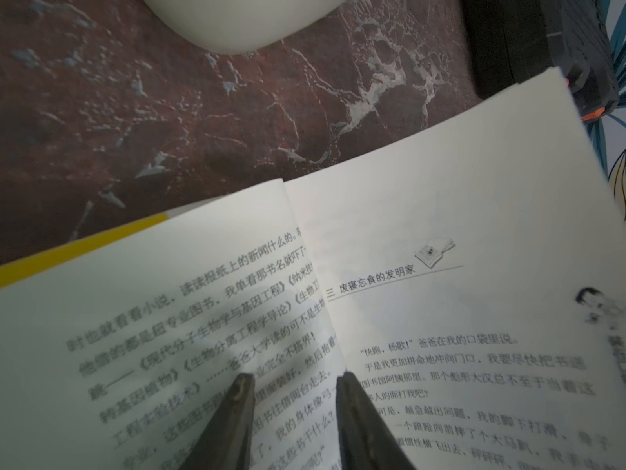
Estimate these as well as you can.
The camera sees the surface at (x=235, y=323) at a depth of 9.1 cm.
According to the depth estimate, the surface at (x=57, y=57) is 9.9 cm from the camera.
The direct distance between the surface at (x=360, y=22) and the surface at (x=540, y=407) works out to 25.5 cm.
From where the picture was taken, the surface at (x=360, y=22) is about 21.8 cm away.
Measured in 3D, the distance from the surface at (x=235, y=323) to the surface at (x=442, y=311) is 9.1 cm.
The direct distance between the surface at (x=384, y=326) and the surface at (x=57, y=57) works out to 18.1 cm.
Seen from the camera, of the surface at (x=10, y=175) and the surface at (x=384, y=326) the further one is the surface at (x=384, y=326).
